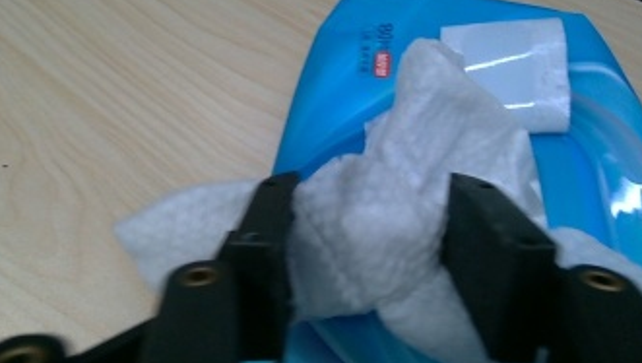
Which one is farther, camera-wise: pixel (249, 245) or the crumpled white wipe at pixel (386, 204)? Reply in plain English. Depth comparison of pixel (249, 245) and the crumpled white wipe at pixel (386, 204): the farther is the crumpled white wipe at pixel (386, 204).
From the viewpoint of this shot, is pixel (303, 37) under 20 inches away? yes
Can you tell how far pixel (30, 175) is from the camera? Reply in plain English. Relative to the camera, pixel (30, 175) sits at a depth of 181 millimeters.
